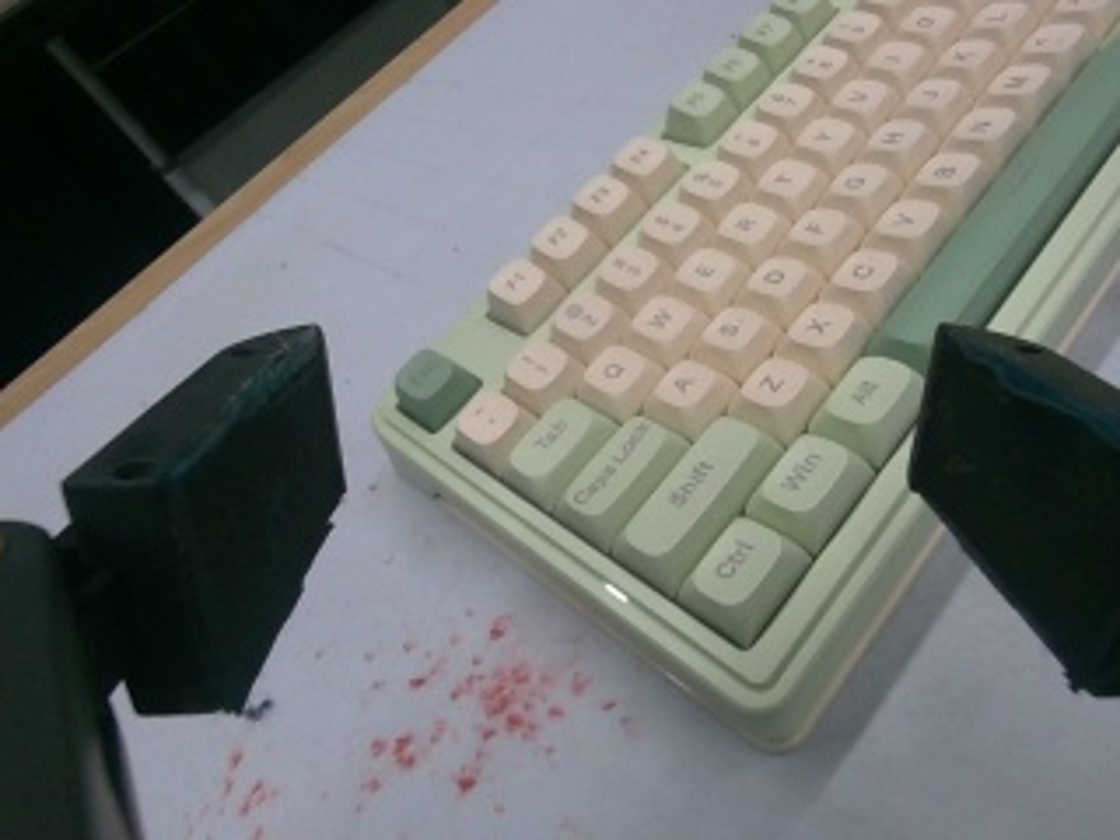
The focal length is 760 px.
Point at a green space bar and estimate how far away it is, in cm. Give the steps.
Position in the image: (957, 295)
Endpoints: (996, 182), (1051, 225)
Size in the image = √((1051 - 996)² + (225 - 182)²) = 70 px
True size ≈ 1.6 cm
Depth = focal length × true size / size in the image = 760 × 1.6 / 70 = 17.4 cm
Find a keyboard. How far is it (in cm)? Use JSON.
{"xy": [904, 166], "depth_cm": 20.0}
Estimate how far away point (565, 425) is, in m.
0.184
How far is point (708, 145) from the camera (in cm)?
23.8
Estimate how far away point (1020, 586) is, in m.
0.085
